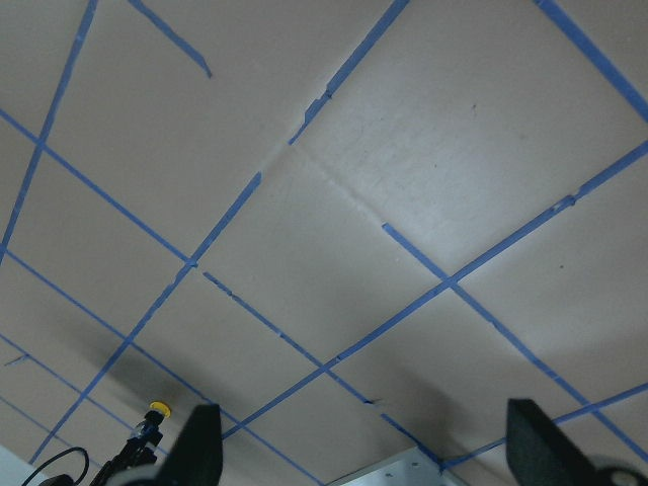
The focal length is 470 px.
How distant is pixel [601, 25] from pixel [594, 137]?
Options: 6.4 cm | 3.1 cm | 9.3 cm | 4.5 cm
9.3 cm
How distant is pixel [145, 61] from pixel [319, 154]?
Options: 40.1 cm | 10.8 cm | 20.8 cm
20.8 cm
How distant is pixel [532, 152] from pixel [267, 367]?
Options: 47.7 cm | 209.4 cm | 100.0 cm | 22.8 cm
47.7 cm
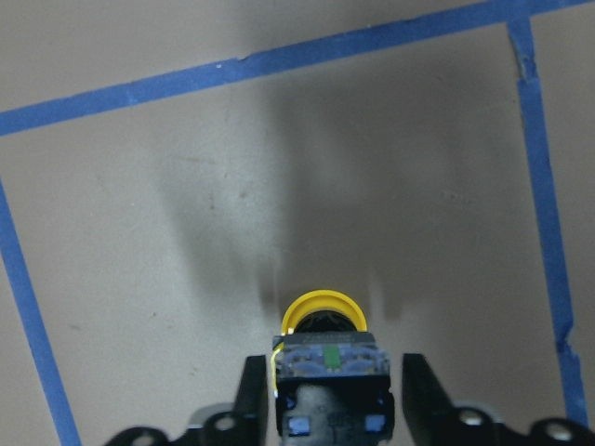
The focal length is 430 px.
How distant is pixel [278, 387] from pixel [379, 356]?
Options: 3.3 cm | 5.7 cm
3.3 cm
How distant is pixel [310, 290] from pixel [414, 427]?
Options: 3.9 cm | 8.0 cm | 1.9 cm
8.0 cm
How distant is pixel [337, 183] from pixel [292, 319]?
Options: 14.4 cm | 6.6 cm | 31.6 cm
6.6 cm
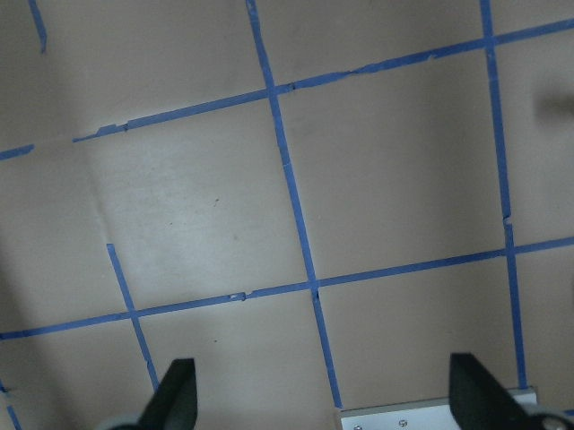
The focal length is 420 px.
How distant is pixel [339, 230] from pixel [365, 300]?
Options: 9.8 cm | 16.6 cm
9.8 cm
How distant is pixel [247, 264] from pixel [424, 156]?
Options: 71.8 cm | 25.1 cm | 42.4 cm
25.1 cm
How distant is pixel [297, 236] from pixel [13, 308]?
Options: 41.0 cm | 69.6 cm | 118.1 cm
41.0 cm
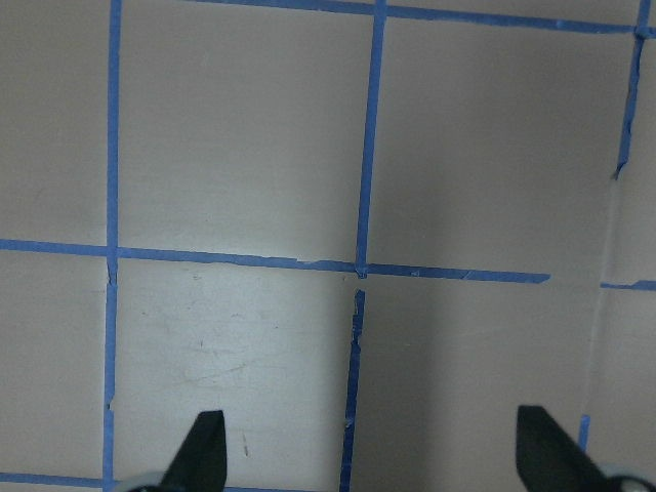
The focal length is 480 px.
How distant is pixel [339, 15] from pixel [108, 421]?
Options: 63.8 cm | 45.6 cm
45.6 cm
How distant is pixel [26, 43] from pixel [279, 179]?
Options: 12.8 cm | 26.3 cm | 54.3 cm
26.3 cm
How distant is pixel [617, 52] from pixel [615, 162]?
Options: 28.8 cm | 14.5 cm | 20.4 cm | 10.3 cm
10.3 cm
